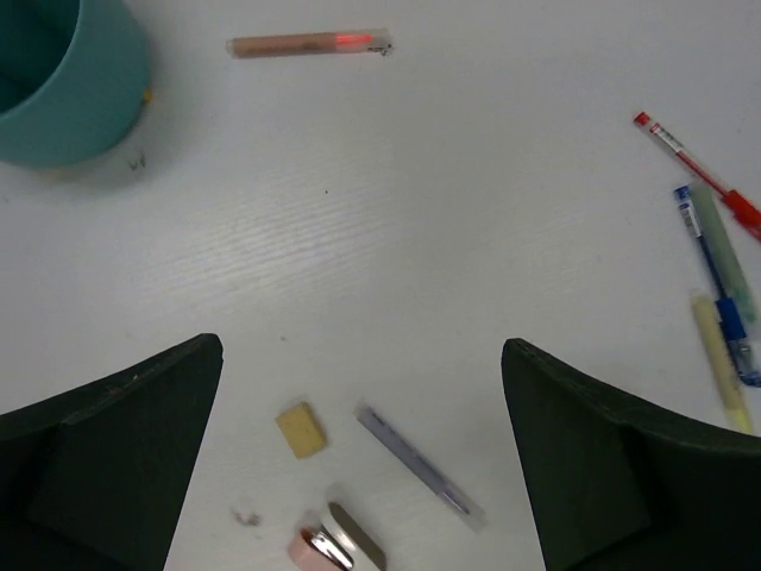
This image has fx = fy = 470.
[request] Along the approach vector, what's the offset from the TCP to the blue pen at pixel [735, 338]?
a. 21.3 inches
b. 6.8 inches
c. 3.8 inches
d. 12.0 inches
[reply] c. 3.8 inches
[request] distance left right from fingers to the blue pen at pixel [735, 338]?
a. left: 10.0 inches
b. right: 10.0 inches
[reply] b. right: 10.0 inches
